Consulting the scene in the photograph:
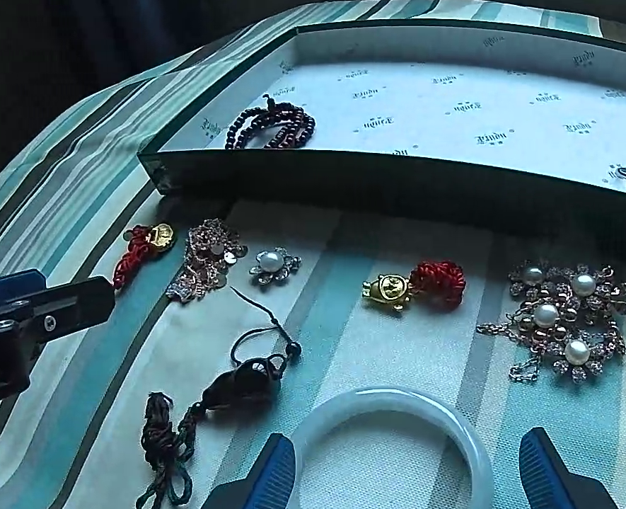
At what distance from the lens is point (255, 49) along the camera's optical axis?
20.52 inches

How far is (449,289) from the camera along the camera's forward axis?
0.160m

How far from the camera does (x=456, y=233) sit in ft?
0.619

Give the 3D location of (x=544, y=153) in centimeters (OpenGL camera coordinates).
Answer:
(12.4, 6.1, -21.3)

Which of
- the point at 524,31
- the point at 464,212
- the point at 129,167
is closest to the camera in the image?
the point at 464,212

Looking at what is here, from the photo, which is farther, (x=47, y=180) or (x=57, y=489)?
(x=47, y=180)

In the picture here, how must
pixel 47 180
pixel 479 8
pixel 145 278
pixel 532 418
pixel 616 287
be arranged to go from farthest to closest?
pixel 479 8, pixel 47 180, pixel 145 278, pixel 616 287, pixel 532 418

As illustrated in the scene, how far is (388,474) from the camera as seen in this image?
0.410ft

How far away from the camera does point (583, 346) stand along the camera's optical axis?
12.7cm

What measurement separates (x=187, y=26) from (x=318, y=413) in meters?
0.999

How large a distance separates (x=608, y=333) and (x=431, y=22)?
0.289 metres

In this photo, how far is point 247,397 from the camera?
5.88 inches

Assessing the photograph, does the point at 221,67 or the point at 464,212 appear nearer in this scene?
the point at 464,212

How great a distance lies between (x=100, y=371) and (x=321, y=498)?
0.130m

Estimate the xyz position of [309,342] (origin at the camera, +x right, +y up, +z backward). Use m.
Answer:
(-0.002, -0.035, -0.169)

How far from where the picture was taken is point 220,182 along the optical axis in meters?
0.243

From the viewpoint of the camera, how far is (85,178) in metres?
0.354

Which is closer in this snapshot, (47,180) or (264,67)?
(264,67)

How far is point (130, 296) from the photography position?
0.726ft

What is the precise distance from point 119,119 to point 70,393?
0.344 metres

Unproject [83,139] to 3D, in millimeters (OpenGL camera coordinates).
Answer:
(-264, 139, -434)

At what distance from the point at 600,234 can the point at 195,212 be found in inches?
8.49

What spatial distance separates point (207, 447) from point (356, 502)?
0.062 m
